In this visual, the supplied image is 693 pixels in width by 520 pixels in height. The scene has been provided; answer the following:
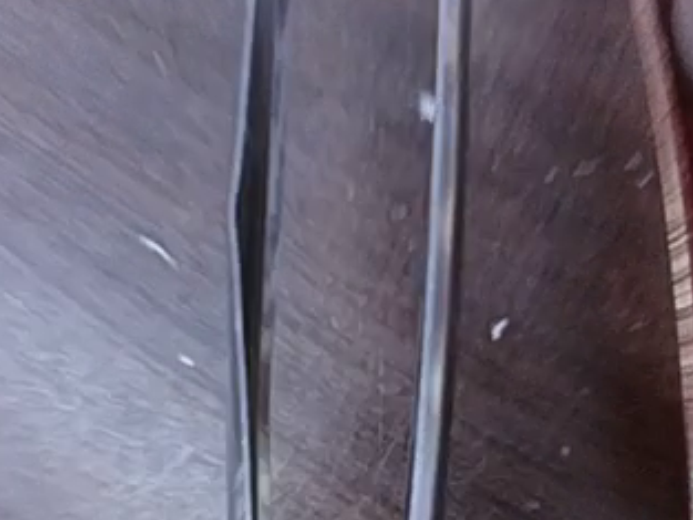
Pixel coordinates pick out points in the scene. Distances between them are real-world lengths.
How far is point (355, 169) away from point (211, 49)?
0.127ft

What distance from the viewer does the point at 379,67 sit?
14.5 cm

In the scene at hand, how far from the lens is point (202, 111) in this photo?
0.483ft

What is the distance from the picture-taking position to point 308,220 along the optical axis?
5.71 inches

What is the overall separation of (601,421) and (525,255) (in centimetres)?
3.6

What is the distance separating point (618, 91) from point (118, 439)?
123mm

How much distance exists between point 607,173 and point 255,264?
71 mm

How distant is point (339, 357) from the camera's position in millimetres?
144

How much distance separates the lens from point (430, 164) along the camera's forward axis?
14.3cm

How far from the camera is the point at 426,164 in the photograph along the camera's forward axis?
143 mm

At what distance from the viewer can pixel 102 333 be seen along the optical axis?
148mm

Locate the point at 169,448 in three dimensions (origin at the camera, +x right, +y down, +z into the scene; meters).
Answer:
(-0.035, 0.038, 0.146)

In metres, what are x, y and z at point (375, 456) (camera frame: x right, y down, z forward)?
(0.006, 0.038, 0.143)

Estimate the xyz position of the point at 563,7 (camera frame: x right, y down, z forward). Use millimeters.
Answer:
(44, -50, 142)

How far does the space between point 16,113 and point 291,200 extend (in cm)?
6.4

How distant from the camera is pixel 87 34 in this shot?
0.491 ft

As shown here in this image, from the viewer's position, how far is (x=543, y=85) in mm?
142

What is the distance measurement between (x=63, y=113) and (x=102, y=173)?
1.7 cm
